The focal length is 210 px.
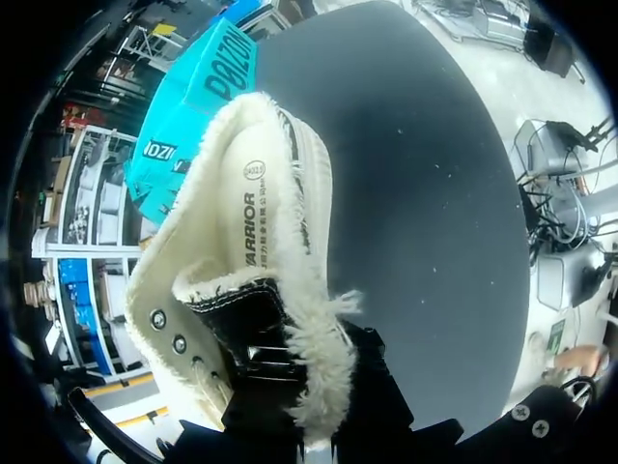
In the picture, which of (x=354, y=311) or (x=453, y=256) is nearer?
(x=453, y=256)

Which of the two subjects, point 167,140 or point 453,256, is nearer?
point 453,256

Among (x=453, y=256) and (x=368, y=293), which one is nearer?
(x=453, y=256)

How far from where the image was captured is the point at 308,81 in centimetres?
28.5

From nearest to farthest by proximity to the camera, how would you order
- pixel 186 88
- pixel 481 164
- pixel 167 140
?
pixel 481 164, pixel 186 88, pixel 167 140

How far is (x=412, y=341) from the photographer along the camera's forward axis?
0.20 metres

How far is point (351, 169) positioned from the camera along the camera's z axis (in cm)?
24.7

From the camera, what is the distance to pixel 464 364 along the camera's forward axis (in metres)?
0.17

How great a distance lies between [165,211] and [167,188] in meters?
1.10

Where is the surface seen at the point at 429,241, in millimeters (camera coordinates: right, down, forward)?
(127, 3, 203)

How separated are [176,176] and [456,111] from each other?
21.27 inches

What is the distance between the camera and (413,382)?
193 mm

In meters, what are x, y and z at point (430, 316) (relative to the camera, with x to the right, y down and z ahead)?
(0.132, 0.089, 0.196)

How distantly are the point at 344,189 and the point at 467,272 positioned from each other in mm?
181

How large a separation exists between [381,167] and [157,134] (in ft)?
1.15

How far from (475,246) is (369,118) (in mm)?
212

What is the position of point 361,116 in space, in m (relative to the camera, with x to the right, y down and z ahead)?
(0.064, -0.170, 0.242)

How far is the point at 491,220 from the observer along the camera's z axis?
169mm

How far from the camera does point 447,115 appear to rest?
0.19 meters

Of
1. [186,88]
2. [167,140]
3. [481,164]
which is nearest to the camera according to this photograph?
[481,164]

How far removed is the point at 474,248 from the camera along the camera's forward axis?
178 mm

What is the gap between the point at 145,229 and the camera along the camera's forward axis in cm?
149.9

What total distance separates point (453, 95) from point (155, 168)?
545mm
